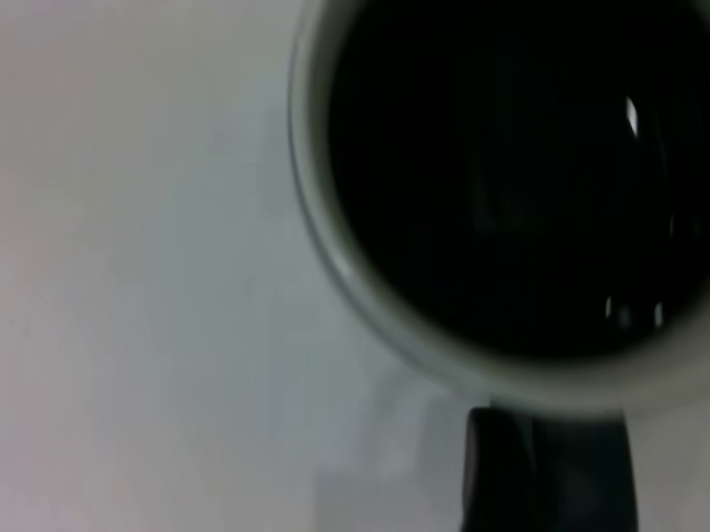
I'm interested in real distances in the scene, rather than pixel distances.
The straight-line distance between point 297,233 and point 459,478 is 85 mm.
The z-distance from the camera to point 408,499 is 196 mm.
Point 54,357 sits 200 mm from the camera.
The distance from point 408,499 to point 662,501 is 72 mm.
The direct distance between point 165,379 and point 54,357 works out to 33 mm.
